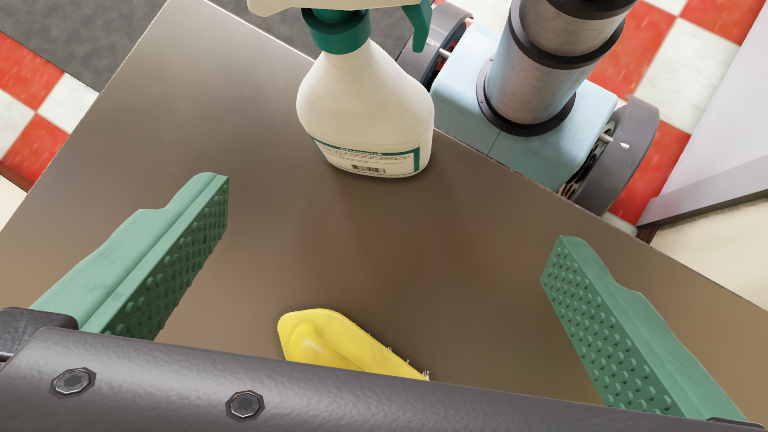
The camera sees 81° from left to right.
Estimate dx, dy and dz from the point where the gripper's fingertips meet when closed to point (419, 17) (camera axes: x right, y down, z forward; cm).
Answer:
(1.3, -9.5, 5.0)

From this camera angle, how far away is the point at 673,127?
1240 mm

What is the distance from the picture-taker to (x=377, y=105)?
284 mm

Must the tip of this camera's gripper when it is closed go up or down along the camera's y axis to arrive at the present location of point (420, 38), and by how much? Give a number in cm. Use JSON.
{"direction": "up", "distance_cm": 9.3}

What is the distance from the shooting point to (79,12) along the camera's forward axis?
142.9 cm

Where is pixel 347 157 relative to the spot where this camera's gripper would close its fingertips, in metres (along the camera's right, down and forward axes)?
(-0.034, -0.054, 0.222)

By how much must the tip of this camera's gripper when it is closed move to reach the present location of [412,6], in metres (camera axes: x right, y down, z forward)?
(0.009, -0.097, 0.043)

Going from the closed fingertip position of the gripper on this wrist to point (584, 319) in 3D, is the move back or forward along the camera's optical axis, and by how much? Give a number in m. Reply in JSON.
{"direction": "back", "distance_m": 0.024}

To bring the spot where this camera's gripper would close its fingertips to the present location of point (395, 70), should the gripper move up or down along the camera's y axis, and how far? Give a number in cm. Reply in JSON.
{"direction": "up", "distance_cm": 9.7}

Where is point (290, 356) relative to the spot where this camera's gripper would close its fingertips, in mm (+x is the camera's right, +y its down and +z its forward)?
(-75, 102, 188)

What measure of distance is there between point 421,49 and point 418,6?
0.035 metres

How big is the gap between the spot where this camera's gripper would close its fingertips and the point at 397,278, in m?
0.268

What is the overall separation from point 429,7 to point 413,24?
12 mm

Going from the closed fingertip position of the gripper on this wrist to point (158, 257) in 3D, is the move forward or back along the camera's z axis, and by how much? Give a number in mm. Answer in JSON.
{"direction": "back", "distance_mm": 53}

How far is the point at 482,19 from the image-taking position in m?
1.334

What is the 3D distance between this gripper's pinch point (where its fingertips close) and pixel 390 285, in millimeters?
269

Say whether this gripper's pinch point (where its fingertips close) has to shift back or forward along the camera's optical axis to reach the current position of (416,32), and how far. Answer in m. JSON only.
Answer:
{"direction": "forward", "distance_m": 0.063}

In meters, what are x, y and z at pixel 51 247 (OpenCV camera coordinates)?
(-0.331, 0.031, 0.445)

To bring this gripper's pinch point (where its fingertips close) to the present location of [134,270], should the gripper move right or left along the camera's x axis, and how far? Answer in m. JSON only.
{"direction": "left", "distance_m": 0.056}
